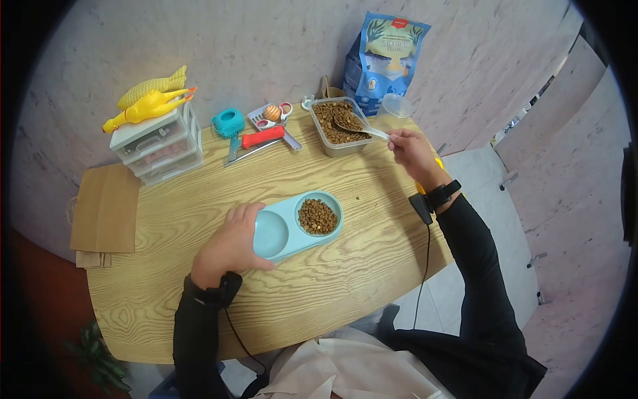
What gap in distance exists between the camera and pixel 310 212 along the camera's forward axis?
417 millimetres

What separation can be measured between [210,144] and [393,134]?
1.554 ft

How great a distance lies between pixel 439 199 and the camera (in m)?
0.362

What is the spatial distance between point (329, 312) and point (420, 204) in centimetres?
29.0

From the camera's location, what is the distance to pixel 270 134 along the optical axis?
1.577 feet

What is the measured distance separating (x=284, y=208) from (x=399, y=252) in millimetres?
275

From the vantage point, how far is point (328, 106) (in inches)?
20.38

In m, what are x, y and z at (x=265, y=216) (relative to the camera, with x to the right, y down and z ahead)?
(-0.121, 0.044, 0.406)

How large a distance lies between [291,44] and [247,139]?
0.876 feet

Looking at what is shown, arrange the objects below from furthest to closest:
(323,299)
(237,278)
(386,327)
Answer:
(386,327) > (323,299) > (237,278)

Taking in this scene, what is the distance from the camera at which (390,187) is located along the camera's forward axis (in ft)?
1.642

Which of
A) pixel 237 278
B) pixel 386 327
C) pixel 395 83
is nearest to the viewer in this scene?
pixel 237 278

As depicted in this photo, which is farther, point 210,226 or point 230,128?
point 230,128

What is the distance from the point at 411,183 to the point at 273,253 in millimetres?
394

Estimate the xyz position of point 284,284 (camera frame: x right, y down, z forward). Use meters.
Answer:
(-0.080, 0.179, 0.378)

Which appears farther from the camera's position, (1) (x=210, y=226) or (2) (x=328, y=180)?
(2) (x=328, y=180)

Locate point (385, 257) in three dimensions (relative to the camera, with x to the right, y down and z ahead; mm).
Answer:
(134, 140, 426)

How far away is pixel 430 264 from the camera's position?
0.428m

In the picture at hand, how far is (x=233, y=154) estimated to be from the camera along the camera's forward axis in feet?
1.562

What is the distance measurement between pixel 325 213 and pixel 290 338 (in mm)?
276

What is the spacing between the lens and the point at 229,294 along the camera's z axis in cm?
30.9

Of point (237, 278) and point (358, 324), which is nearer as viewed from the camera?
point (237, 278)

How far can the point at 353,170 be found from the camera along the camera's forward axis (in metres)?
0.506
